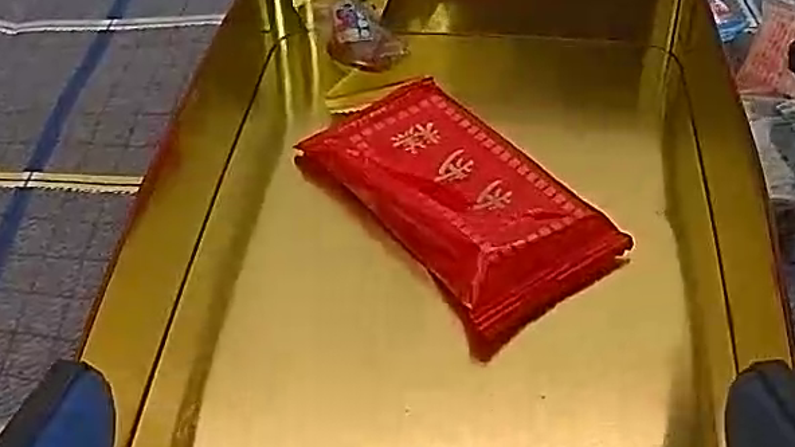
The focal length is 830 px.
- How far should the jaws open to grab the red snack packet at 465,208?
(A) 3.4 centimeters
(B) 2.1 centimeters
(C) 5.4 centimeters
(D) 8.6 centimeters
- C
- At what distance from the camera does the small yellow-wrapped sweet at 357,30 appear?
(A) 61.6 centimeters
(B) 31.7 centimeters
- B
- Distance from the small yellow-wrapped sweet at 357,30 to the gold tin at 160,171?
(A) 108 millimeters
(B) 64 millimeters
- A
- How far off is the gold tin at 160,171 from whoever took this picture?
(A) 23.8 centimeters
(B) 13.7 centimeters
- A
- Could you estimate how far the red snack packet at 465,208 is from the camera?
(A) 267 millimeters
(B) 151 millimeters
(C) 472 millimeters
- A
